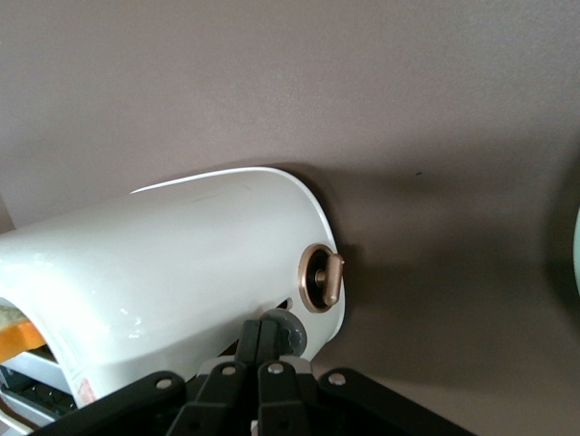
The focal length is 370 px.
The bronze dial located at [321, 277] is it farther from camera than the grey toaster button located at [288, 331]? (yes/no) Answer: yes
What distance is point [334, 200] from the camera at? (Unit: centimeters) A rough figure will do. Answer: around 24 centimeters
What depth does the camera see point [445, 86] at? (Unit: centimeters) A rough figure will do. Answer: around 19 centimeters
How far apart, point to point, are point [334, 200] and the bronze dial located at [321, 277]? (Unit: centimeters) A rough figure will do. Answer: around 6 centimeters
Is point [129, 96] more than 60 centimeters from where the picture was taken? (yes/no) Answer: no
